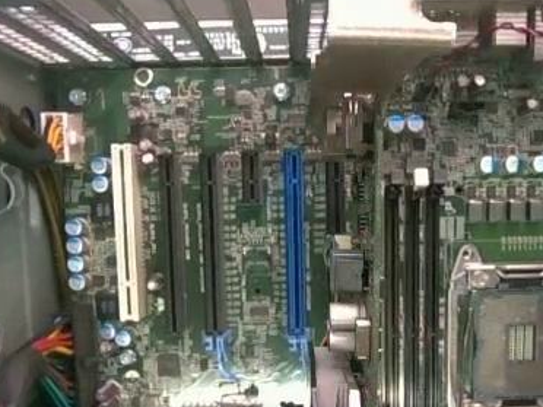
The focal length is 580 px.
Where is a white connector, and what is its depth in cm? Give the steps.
Position in the image: (124, 155)
Endpoints: (123, 144), (133, 322)
Size in the image = sqrt((133 - 123)^2 + (322 - 144)^2) = 178 px
Actual size: about 8.5 cm
Depth = focal length * actual size / size in the image = 580 * 8.5 / 178 = 27.7 cm
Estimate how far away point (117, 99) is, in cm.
28.2
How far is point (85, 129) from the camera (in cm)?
28.3
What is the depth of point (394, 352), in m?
0.295
